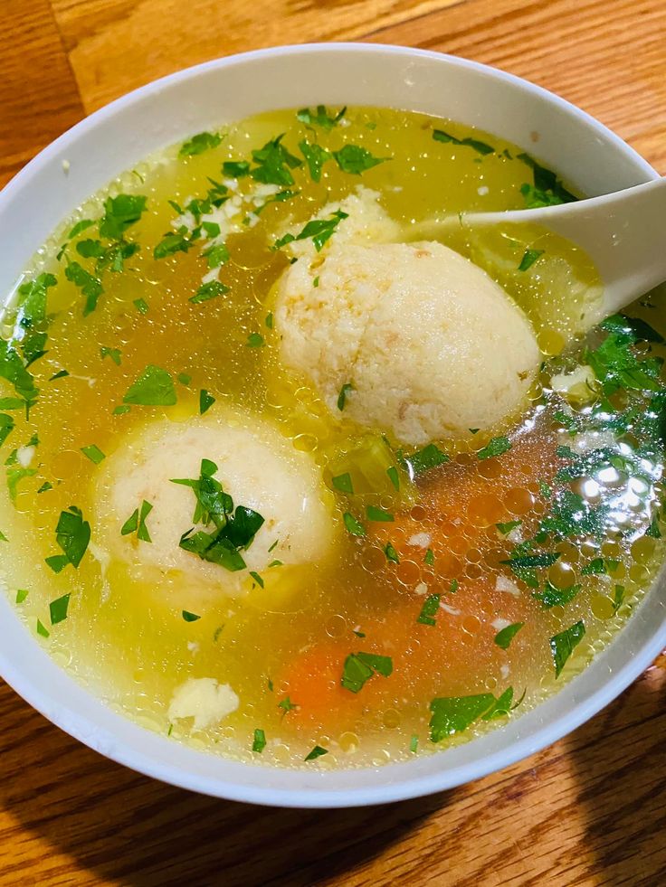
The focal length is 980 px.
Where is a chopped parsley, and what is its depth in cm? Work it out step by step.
Location: (222, 522)
Edges: (201, 460), (234, 570)
Span in the image = sqrt((234 - 201)^2 + (570 - 460)^2) = 115 px
Actual span: about 2.2 cm
Depth = focal length * actual span / span in the image = 980 * 2.2 / 115 = 18.7 cm
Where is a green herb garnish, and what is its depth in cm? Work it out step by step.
Location: (314, 231)
Edges: (273, 248), (347, 217)
Span in the image = sqrt((347 - 273)^2 + (248 - 217)^2) = 80 px
Actual span: about 1.8 cm
Depth = focal length * actual span / span in the image = 980 * 1.8 / 80 = 22.1 cm
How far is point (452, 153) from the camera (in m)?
0.226
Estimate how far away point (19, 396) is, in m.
0.210
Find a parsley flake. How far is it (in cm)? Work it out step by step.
Location: (70, 539)
Edges: (58, 572), (78, 508)
Span in the image = sqrt((78 - 58)^2 + (572 - 508)^2) = 67 px
Actual span: about 1.4 cm
Depth = focal length * actual span / span in the image = 980 * 1.4 / 67 = 20.5 cm
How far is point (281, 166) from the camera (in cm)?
22.6
